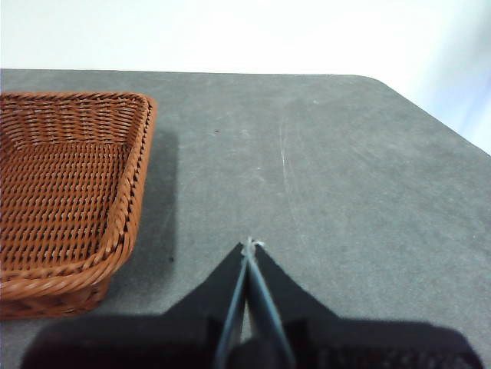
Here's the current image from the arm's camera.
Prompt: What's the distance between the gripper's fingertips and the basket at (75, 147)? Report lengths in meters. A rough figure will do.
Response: ~0.34 m.

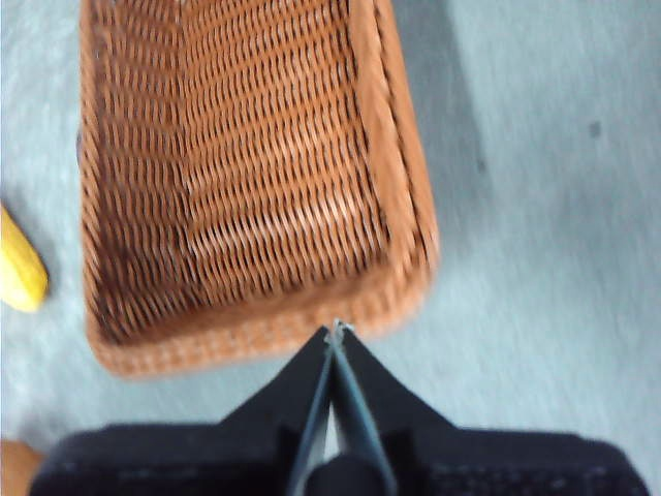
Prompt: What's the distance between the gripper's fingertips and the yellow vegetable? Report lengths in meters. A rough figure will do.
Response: ~0.32 m.

